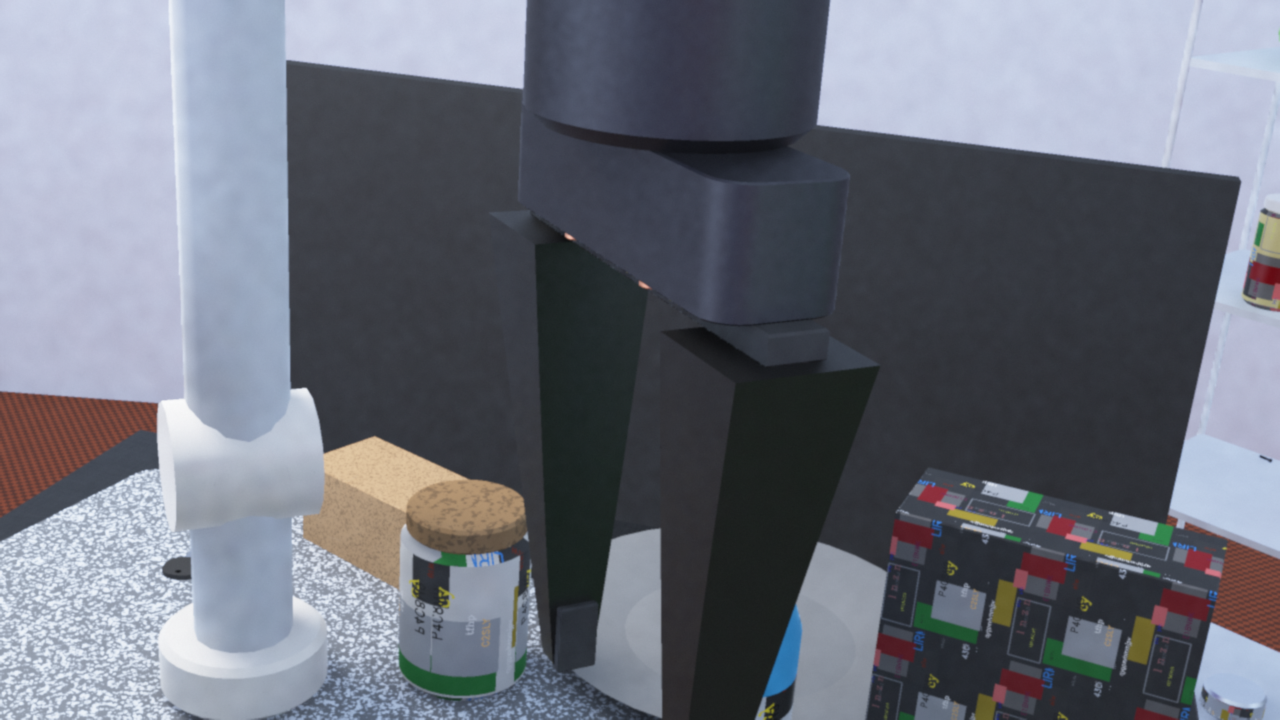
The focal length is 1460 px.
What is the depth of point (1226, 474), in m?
2.102
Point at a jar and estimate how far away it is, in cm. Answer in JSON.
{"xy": [464, 590], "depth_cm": 82.2}
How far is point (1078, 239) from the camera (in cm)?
118.7
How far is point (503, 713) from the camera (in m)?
0.845
